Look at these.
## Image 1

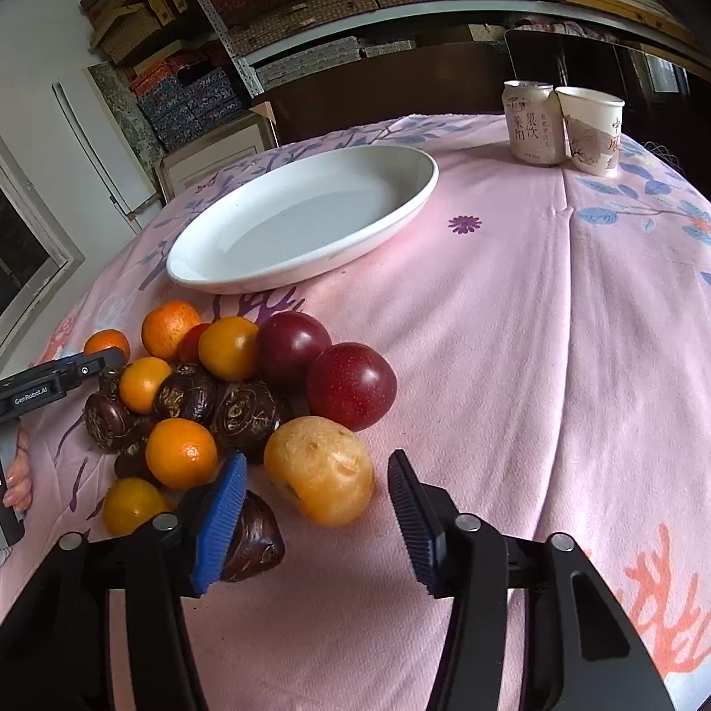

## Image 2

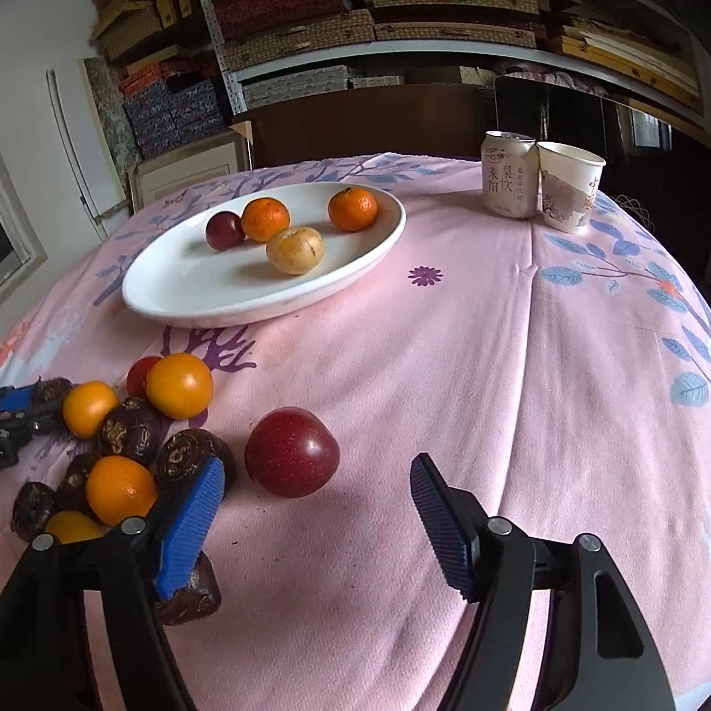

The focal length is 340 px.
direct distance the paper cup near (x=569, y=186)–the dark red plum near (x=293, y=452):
32.8 cm
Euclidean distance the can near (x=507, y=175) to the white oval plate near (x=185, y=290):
33.0 cm
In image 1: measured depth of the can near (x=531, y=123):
20.8 cm
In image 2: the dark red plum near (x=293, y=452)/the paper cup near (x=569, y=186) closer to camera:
The dark red plum
